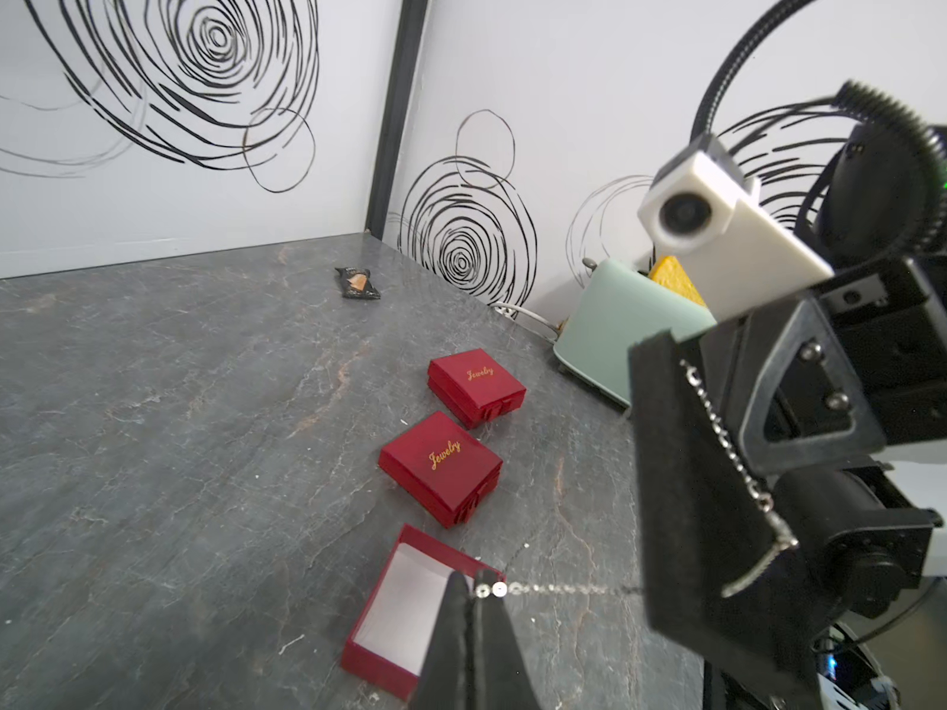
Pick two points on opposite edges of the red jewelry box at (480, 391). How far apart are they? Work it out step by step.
Actual size ≈ 8.9 cm
Edges: (447, 356), (502, 414)
Apparent size = √((502 - 447)² + (414 - 356)²) = 80 px
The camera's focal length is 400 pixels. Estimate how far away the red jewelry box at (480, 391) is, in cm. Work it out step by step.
Distance = focal length · actual size / apparent size = 400 · 8.9 / 80 = 44.5 cm
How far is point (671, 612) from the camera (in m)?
0.083
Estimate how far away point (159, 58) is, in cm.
44.9
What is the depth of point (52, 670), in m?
0.200
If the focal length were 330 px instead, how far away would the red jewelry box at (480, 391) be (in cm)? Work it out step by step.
Distance = focal length · actual size / apparent size = 330 · 8.9 / 80 = 36.7 cm
